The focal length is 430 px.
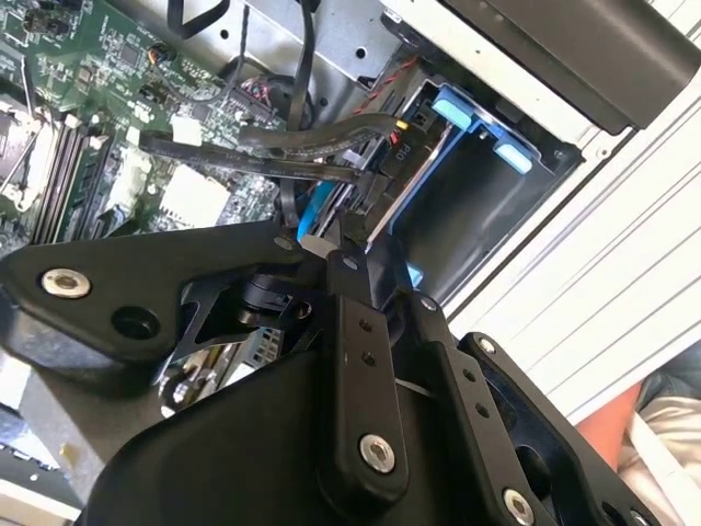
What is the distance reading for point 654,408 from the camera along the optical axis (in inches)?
25.43

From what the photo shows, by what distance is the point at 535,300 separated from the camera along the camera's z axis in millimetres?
391

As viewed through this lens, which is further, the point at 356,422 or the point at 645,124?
the point at 645,124

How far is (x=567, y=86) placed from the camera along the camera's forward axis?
0.151 m

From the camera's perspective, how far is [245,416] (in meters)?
0.068

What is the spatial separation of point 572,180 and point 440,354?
11.2cm

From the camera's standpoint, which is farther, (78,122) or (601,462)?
(78,122)

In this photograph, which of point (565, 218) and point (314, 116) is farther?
point (565, 218)

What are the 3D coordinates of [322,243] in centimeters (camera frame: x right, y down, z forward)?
(-0.8, -0.5, 12.8)

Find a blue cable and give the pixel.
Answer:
(310, 208)

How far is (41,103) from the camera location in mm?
321

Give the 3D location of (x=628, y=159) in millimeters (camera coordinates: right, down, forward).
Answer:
(211, -78, 324)

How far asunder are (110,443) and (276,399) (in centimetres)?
2.5

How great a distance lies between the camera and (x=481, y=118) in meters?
0.180

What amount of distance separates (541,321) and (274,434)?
1.261 ft

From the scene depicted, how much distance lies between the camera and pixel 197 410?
0.066 meters

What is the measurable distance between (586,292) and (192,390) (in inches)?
14.35

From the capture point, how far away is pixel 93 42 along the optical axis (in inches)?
11.74
